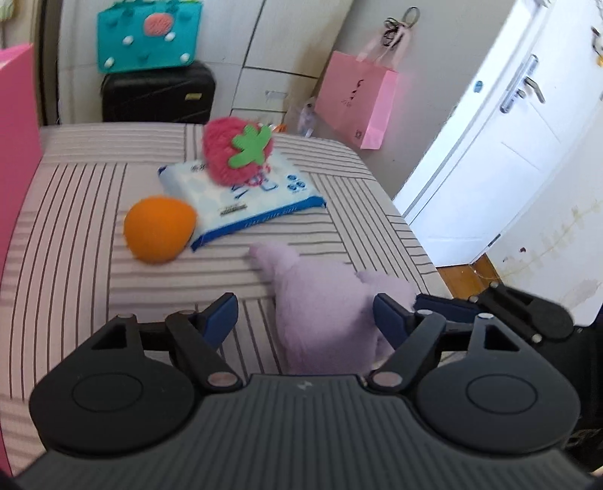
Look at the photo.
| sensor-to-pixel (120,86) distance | 56.3 cm |
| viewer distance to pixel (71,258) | 13.6 cm |
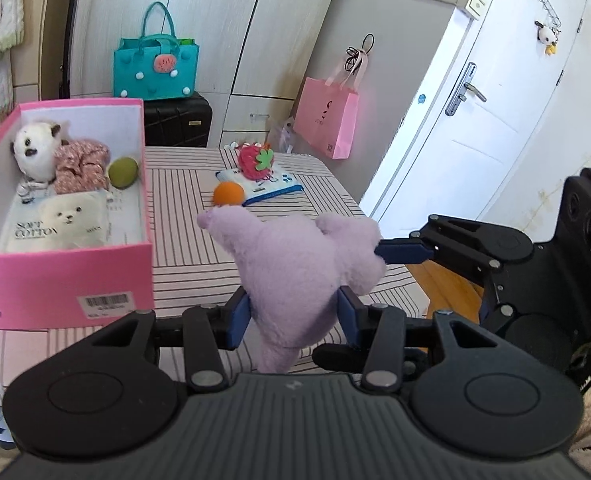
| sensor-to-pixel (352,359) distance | 13.8 cm |
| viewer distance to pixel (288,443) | 4.2 cm |
